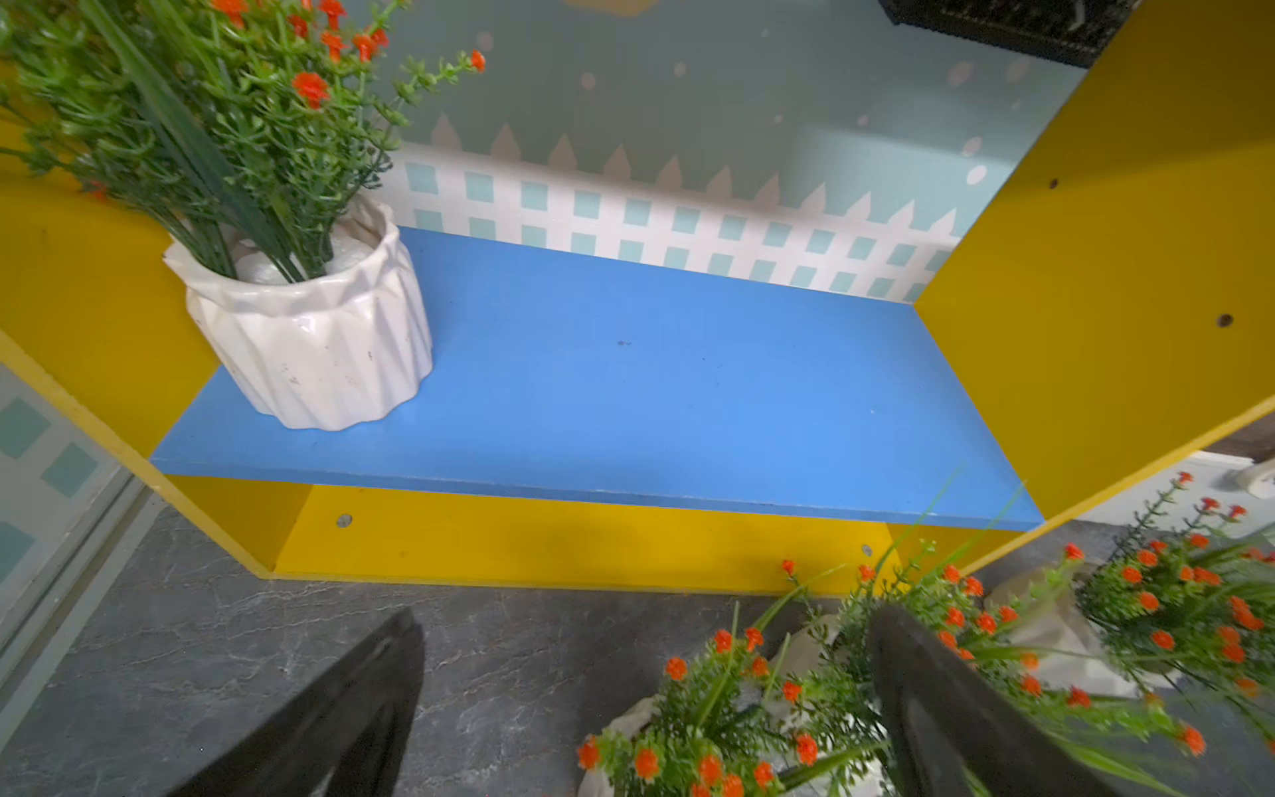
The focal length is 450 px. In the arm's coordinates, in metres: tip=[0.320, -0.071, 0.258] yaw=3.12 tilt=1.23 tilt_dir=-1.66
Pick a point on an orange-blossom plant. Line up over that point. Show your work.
Orange-blossom plant: at (210, 111)
Where the gripper would land: (565, 765)
Gap right in the picture ≈ -0.145 m
Gap up in the picture ≈ 0.125 m
Picture right, in the arm's axes = (cos(yaw), sin(yaw)) = (cos(3.12), sin(3.12)) = (-1.000, 0.022)
Picture up, in the arm's axes = (-sin(yaw), cos(yaw)) = (-0.022, -1.000)
Move = gap right × picture right + gap up × picture up = -0.145 × (-1.000, 0.022) + 0.125 × (-0.022, -1.000) = (0.142, -0.128) m
Target = tip + move = (0.320, -0.071) + (0.142, -0.128) = (0.462, -0.199) m
Distance to move = √(0.142² + (-0.128)²) = 0.191 m
Lined up before moving (within 0.02 m)? 0.191 ≥ 0.02, so no
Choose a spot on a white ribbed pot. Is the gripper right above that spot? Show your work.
White ribbed pot: at (321, 347)
Where the gripper would land: (565, 765)
Gap right in the picture ≈ -0.130 m
Gap up in the picture ≈ 0.113 m
Picture right, in the arm's axes = (cos(yaw), sin(yaw)) = (cos(3.12), sin(3.12)) = (-1.000, 0.022)
Picture up, in the arm's axes = (-sin(yaw), cos(yaw)) = (-0.022, -1.000)
Move = gap right × picture right + gap up × picture up = -0.130 × (-1.000, 0.022) + 0.113 × (-0.022, -1.000) = (0.128, -0.116) m
Target = tip + move = (0.320, -0.071) + (0.128, -0.116) = (0.448, -0.187) m
Distance to move = √(0.128² + (-0.116)²) = 0.173 m
Lined up (within 0.02 m)? 0.173 ≥ 0.02, so no
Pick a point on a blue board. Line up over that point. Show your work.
Blue board: at (621, 383)
Where the gripper would land: (565, 765)
Gap right in the picture ≈ 0.006 m
Gap up in the picture ≈ 0.166 m
Picture right, in the arm's axes = (cos(yaw), sin(yaw)) = (cos(3.12), sin(3.12)) = (-1.000, 0.022)
Picture up, in the arm's axes = (-sin(yaw), cos(yaw)) = (-0.022, -1.000)
Move = gap right × picture right + gap up × picture up = 0.006 × (-1.000, 0.022) + 0.166 × (-0.022, -1.000) = (-0.010, -0.166) m
Target = tip + move = (0.320, -0.071) + (-0.010, -0.166) = (0.310, -0.237) m
Distance to move = √((-0.010)² + (-0.166)²) = 0.166 m
Lined up before moving (within 0.02 m)? 0.166 ≥ 0.02, so no
